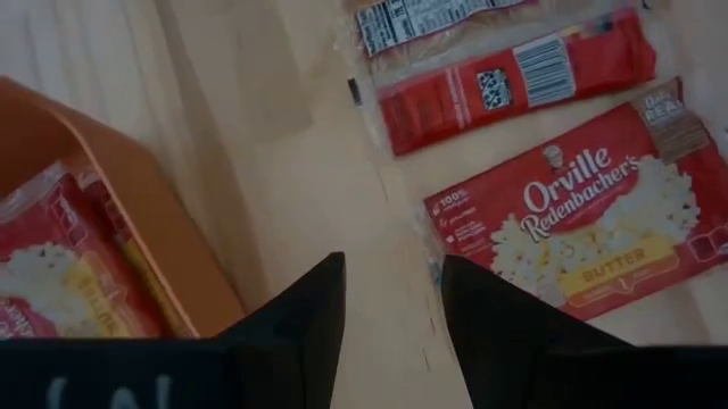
1. How far away does the point at (284, 186) sit from the point where this was shot?
Approximately 248 millimeters.
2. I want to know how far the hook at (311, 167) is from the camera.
This image doesn't seem to have a hook in it.
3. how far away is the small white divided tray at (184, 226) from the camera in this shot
I can't spot any small white divided tray.
4. is the camera less than 470 millimeters away from the point at (427, 143)
Write 1 for yes and 0 for no.
1
